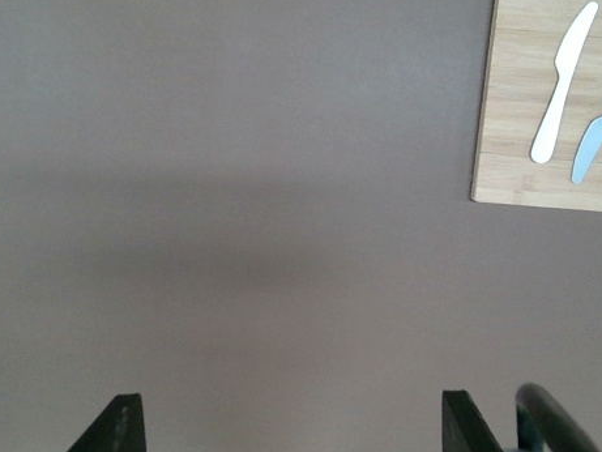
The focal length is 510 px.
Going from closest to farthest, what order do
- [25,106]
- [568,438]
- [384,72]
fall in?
[568,438] → [384,72] → [25,106]

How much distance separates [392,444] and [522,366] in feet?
0.622

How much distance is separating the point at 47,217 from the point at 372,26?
43.3 cm

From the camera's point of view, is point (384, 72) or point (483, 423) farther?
point (384, 72)

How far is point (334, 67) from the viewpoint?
1.798ft

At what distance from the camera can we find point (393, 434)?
633mm

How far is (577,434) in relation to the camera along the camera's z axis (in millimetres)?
106

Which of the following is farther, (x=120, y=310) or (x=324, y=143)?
(x=120, y=310)

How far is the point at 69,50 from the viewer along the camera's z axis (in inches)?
22.26

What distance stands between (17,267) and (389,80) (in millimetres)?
491

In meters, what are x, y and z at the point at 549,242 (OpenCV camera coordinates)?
(0.287, 0.019, 0.570)

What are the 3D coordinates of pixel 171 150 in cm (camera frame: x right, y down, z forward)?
(-14.6, -8.6, 58.0)

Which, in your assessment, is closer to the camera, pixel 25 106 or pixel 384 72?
pixel 384 72

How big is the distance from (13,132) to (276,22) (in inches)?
12.82

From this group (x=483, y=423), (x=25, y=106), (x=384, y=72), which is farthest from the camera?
(x=25, y=106)

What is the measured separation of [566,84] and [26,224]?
63.1 centimetres

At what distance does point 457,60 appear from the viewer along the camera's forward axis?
1.761 feet

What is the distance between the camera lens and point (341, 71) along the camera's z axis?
0.549m

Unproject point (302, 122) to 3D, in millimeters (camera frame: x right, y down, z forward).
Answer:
(2, -116, 563)

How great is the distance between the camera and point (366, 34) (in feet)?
1.767

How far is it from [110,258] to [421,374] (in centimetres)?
40.0

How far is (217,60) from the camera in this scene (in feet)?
1.825

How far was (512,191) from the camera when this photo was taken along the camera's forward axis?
0.549 m
